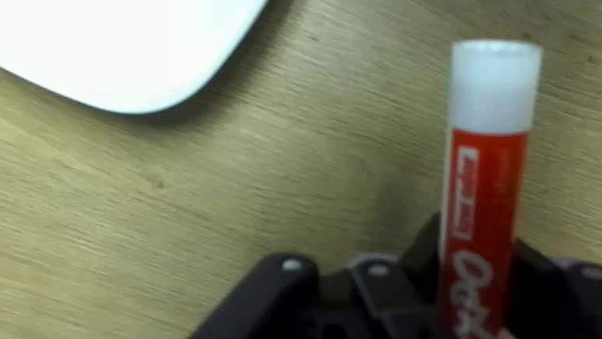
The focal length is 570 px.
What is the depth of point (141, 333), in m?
0.332
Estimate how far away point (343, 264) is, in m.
0.319
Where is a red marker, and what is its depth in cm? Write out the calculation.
Position in the image: (495, 65)
Opposite edges: (444, 201), (516, 206)
Span in pixels = √((516 - 444)² + (206 - 201)²) = 72 px
Real span ≈ 1.6 cm
Distance = focal length × real span / span in pixels = 570 × 1.6 / 72 = 12.7 cm
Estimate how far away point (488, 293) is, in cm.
13.3
